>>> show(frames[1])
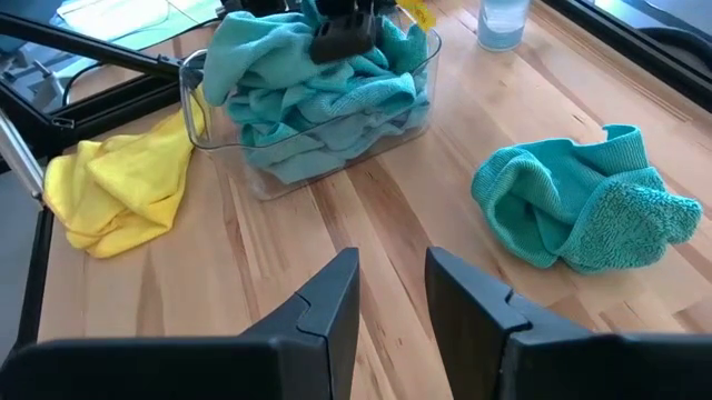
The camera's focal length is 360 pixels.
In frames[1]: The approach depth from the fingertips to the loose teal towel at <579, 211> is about 166 mm.
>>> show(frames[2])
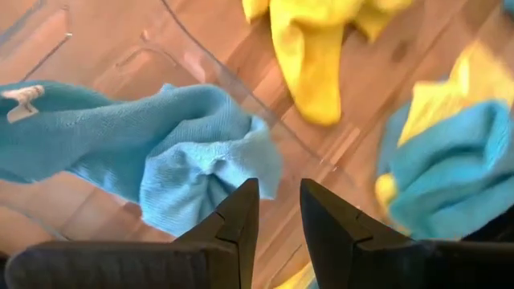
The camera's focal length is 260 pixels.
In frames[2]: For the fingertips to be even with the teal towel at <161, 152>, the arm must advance 111 mm.
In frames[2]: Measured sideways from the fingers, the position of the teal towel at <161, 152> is 94 mm to the left.
